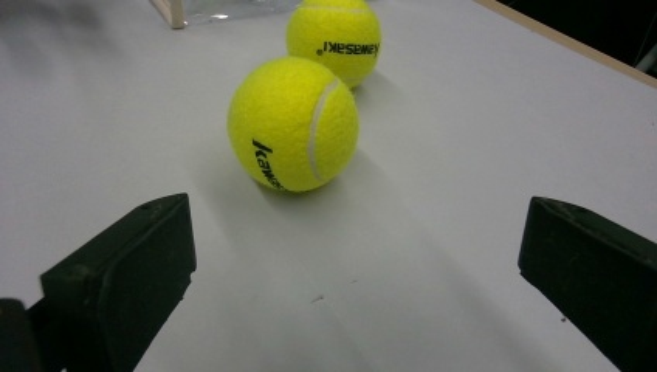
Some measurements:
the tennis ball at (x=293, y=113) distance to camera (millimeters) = 143
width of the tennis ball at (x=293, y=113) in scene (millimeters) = 60
